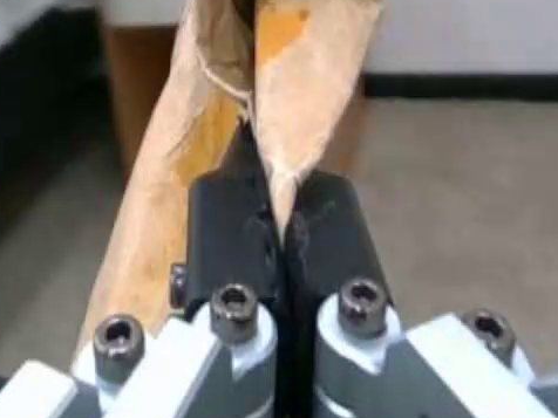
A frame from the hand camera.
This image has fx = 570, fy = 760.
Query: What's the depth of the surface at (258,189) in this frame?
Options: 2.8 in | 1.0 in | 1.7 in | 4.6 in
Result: 4.6 in
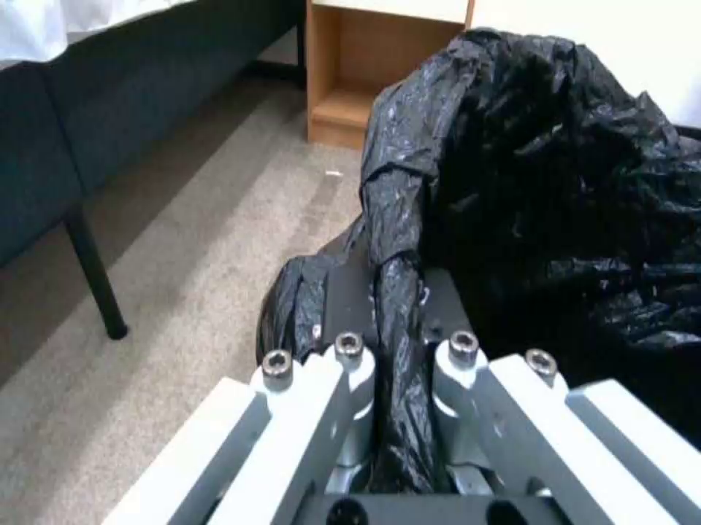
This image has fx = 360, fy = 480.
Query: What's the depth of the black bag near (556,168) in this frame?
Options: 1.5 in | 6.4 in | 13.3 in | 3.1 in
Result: 6.4 in
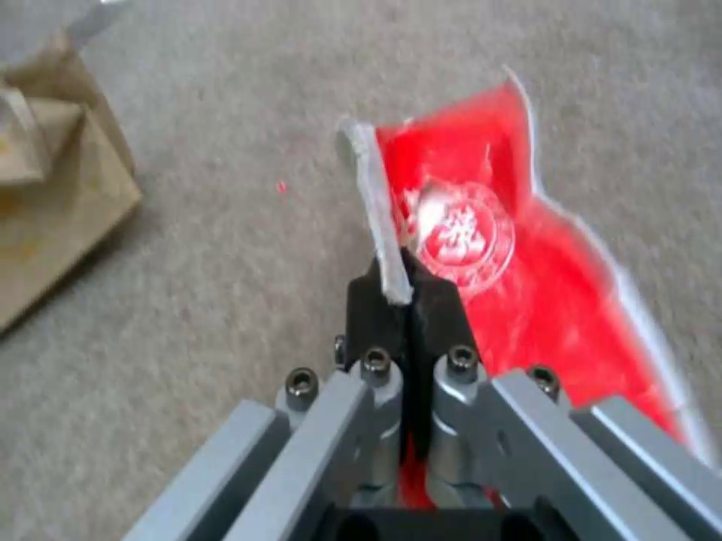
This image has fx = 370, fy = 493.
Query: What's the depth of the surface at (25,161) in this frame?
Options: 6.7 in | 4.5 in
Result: 6.7 in
